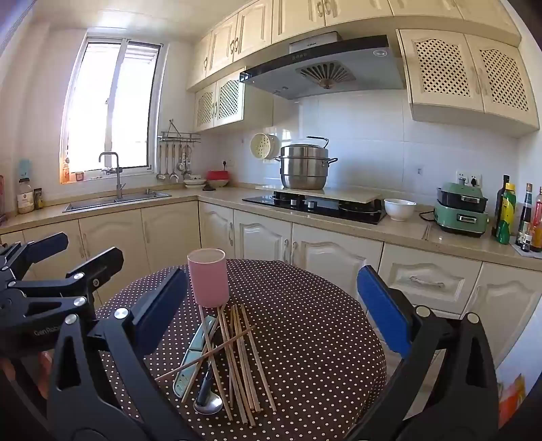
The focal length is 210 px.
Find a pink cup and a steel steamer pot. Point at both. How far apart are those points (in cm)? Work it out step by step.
Pink cup: pixel (215, 276), depth ≈ 39.2 cm
Steel steamer pot: pixel (304, 163), depth ≈ 109.2 cm
Gap across the image ≈ 47.8 cm
Depth gap = 109.2 − 39.2 = 70.0 cm
Straight-line distance = √(gap across the image² + depth gap²) = √(47.8² + 70.0²) = 84.8 cm
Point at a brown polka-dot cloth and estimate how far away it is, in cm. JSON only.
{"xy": [318, 345], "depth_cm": 29.6}
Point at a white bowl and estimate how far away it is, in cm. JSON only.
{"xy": [399, 210], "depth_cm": 76.5}
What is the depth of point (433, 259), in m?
0.549
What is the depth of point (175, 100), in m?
1.647
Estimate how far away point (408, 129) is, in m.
0.973
